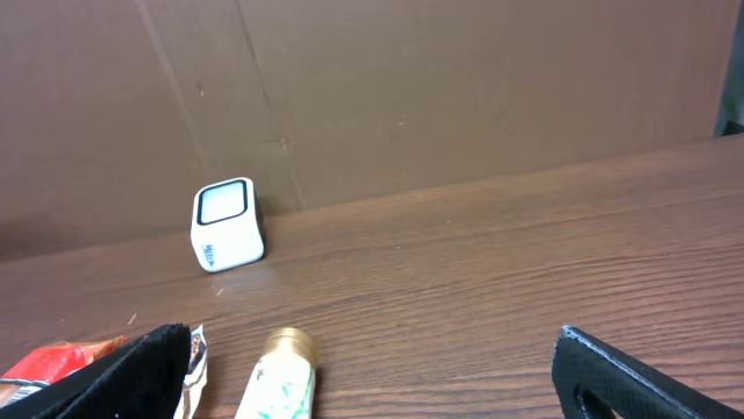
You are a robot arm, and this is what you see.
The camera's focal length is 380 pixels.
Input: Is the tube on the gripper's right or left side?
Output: left
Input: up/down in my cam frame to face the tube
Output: down
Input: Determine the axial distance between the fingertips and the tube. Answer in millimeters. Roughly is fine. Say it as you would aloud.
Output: one hundred eighteen millimetres
